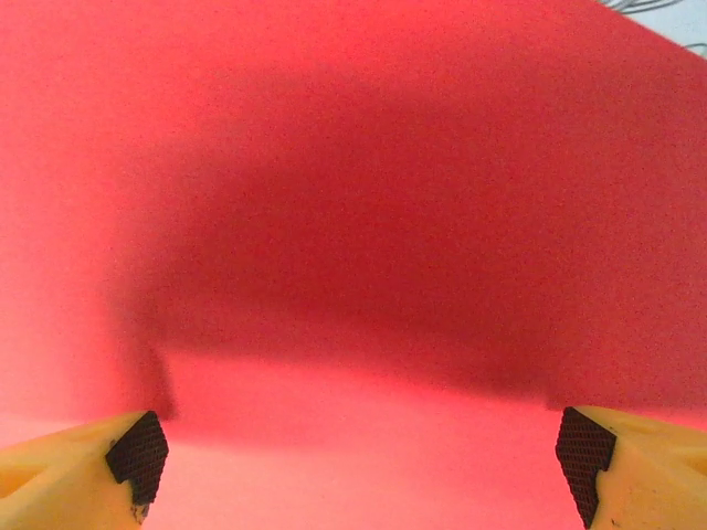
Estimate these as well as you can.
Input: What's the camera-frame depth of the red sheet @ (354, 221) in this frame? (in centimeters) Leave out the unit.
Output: 8.5
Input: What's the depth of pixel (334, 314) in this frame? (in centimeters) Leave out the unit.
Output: 9.2
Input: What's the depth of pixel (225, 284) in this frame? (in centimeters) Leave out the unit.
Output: 8.9
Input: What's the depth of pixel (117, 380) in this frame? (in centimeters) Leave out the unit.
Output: 9.7
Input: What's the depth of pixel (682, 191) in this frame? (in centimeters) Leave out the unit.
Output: 8.4
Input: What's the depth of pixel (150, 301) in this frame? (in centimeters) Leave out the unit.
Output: 9.0
